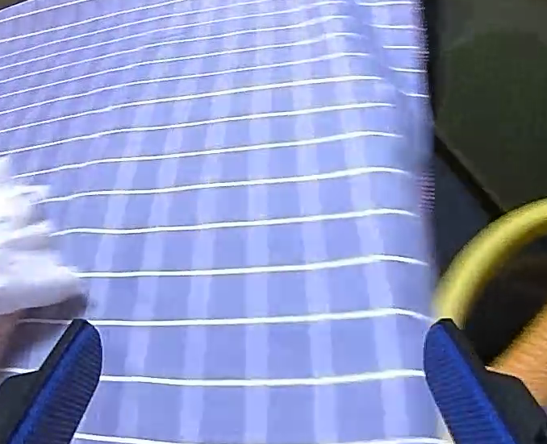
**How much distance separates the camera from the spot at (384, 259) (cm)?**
21.9

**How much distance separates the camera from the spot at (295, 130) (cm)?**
28.4

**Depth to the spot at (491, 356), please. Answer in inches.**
12.7

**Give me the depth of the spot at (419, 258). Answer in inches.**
8.8

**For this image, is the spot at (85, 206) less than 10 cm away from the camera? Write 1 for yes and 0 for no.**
0

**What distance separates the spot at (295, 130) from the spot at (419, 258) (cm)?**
10.7

